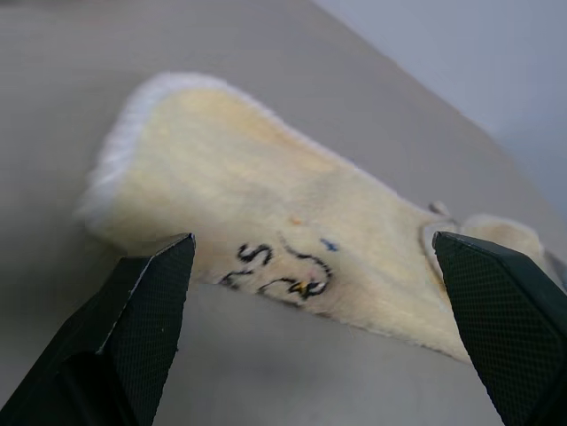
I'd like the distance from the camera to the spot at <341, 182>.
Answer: The depth is 8.6 in.
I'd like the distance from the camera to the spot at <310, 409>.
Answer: Roughly 4.8 in from the viewpoint.
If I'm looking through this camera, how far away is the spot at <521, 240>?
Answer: Somewhere near 11.0 in.
